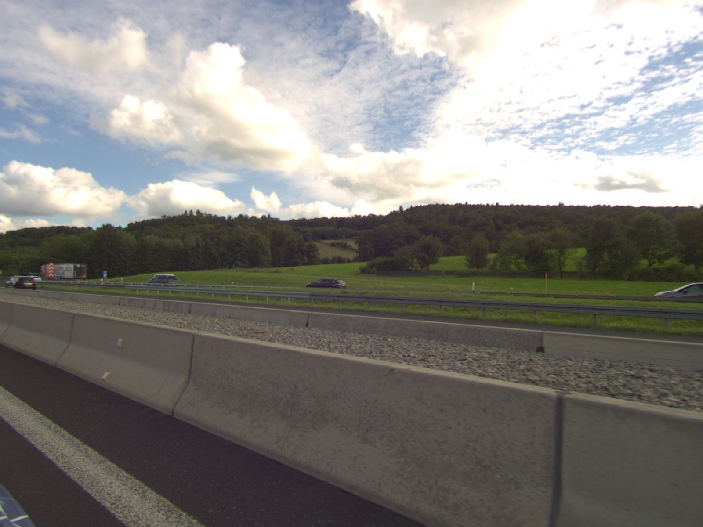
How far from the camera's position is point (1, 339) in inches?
336

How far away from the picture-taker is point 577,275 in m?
76.6

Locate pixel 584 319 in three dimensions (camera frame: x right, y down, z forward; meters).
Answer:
(8.35, 1.97, 16.14)

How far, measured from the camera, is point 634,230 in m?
73.4

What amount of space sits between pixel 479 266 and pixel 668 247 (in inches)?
1114

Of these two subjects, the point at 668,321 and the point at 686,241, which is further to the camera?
the point at 686,241

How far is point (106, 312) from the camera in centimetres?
914

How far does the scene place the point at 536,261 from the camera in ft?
246

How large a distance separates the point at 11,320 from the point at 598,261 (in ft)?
252

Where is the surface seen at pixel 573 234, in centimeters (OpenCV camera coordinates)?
(3627, -463, 7358)

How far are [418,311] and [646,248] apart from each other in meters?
65.0

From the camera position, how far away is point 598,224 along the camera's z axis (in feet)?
237

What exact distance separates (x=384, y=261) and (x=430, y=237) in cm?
909

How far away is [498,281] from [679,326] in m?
51.5

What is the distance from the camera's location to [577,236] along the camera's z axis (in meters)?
73.4

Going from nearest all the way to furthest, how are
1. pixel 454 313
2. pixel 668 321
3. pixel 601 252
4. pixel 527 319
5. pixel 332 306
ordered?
1. pixel 668 321
2. pixel 527 319
3. pixel 454 313
4. pixel 332 306
5. pixel 601 252

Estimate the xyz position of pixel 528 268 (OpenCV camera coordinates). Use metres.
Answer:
(29.09, 0.81, 73.67)

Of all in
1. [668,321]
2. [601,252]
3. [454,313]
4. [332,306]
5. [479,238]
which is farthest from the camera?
[479,238]

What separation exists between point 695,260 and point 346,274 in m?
56.4

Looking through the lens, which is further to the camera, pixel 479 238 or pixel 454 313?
pixel 479 238

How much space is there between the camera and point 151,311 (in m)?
9.51

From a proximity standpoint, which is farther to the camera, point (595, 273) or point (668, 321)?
point (595, 273)

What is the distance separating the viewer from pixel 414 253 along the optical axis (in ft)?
264
